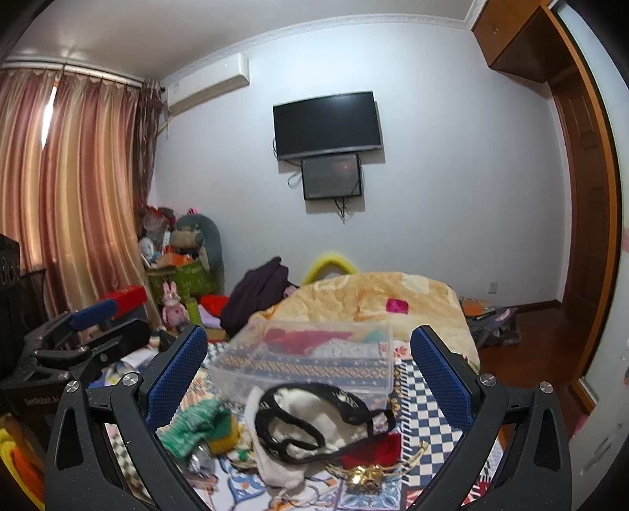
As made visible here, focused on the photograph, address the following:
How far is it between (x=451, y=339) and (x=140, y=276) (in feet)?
6.57

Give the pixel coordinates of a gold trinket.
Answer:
(366, 476)

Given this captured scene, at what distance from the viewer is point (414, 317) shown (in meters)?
0.75

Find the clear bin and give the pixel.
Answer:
[315,362]

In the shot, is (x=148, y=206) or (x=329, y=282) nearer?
(x=329, y=282)

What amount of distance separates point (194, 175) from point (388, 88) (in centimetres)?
171.5

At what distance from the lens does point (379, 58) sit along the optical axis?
1284mm

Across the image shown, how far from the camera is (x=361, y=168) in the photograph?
1.54 m

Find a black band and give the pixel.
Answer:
[317, 438]

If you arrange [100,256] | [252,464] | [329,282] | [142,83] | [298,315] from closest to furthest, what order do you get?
[252,464], [298,315], [329,282], [100,256], [142,83]

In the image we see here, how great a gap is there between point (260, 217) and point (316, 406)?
1.69 meters

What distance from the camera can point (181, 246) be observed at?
1.79m

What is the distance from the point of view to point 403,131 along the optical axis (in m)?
1.41

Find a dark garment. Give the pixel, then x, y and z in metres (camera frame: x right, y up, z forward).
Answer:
(256,295), at (-0.224, -0.150, 1.033)

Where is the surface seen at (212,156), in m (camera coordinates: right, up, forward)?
(-0.789, 0.869, 1.785)

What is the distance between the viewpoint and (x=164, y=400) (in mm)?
68

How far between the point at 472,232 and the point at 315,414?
5.637 ft

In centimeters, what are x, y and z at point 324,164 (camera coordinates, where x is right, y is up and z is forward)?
(11.3, 64.2, 152.9)

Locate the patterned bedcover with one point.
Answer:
(425, 389)

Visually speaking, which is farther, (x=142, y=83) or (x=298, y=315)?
(x=142, y=83)

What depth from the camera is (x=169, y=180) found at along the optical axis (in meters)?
1.94

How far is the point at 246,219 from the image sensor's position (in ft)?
6.04

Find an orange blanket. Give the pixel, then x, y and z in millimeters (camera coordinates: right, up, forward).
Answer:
(377, 303), at (255, -154, 854)
